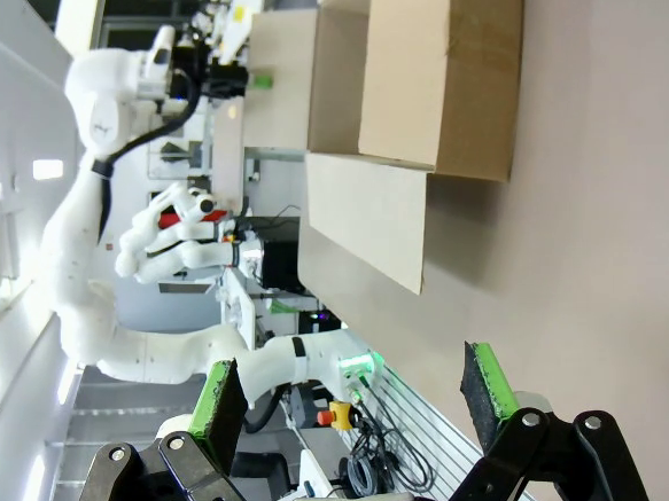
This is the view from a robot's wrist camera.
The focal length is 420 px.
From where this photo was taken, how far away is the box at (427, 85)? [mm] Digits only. 362
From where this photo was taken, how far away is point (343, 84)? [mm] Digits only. 626
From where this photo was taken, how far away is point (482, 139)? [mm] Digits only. 374
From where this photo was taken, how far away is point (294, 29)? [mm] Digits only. 599
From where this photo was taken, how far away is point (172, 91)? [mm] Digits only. 610
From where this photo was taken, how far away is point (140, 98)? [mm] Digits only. 610
